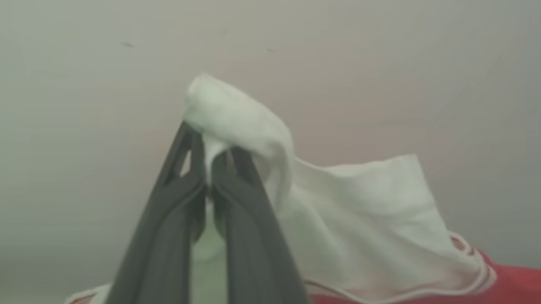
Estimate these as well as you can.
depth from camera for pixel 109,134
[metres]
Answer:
about 0.347 m
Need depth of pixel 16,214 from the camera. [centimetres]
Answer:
about 38.3 cm
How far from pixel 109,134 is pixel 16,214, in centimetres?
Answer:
about 14.6 cm
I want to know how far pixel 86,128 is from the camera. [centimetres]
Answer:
about 34.0 cm
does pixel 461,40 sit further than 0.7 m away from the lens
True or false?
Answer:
false
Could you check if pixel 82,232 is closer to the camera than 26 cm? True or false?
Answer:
false
